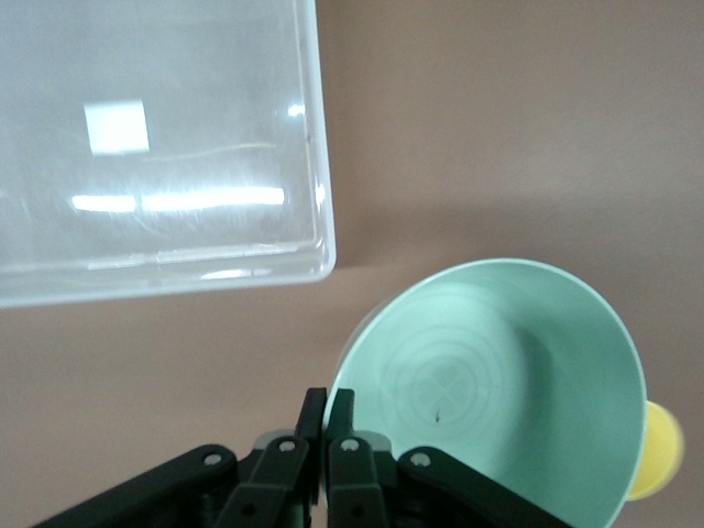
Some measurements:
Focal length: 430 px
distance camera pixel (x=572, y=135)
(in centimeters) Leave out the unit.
34.5

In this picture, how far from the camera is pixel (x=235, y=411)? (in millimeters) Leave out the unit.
366

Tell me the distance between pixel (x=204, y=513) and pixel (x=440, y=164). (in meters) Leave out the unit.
0.298

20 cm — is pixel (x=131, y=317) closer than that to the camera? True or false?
false

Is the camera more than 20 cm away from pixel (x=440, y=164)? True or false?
true

